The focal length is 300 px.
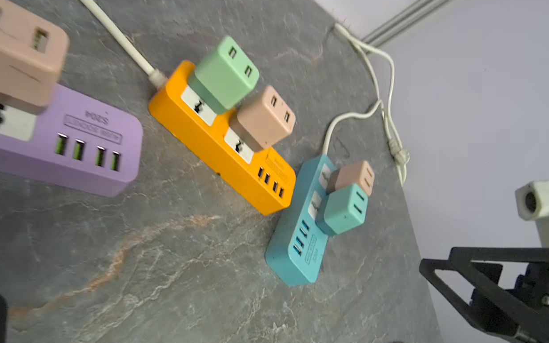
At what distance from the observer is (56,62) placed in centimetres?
13.6

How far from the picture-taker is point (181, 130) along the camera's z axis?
260mm

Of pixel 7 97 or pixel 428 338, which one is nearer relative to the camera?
pixel 7 97

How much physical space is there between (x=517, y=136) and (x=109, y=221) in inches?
28.23

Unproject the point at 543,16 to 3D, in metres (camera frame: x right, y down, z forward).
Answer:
(0.500, -0.268, 0.633)

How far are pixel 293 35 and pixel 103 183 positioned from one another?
0.406 m

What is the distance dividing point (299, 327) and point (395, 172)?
44.6cm

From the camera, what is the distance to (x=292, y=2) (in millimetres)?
537

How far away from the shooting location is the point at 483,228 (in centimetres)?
62.2

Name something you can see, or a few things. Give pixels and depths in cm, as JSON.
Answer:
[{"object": "purple strip", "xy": [21, 146], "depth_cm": 15.0}]

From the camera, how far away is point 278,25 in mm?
475

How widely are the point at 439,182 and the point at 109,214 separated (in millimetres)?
665

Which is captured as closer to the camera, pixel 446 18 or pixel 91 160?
pixel 91 160

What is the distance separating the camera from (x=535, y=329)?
0.733 feet

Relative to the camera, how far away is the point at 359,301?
0.409 m

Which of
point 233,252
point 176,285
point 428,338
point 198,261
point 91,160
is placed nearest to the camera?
point 91,160

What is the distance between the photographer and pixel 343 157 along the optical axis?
50.2cm

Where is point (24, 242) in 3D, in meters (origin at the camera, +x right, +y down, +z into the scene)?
(-0.148, 0.039, 0.161)
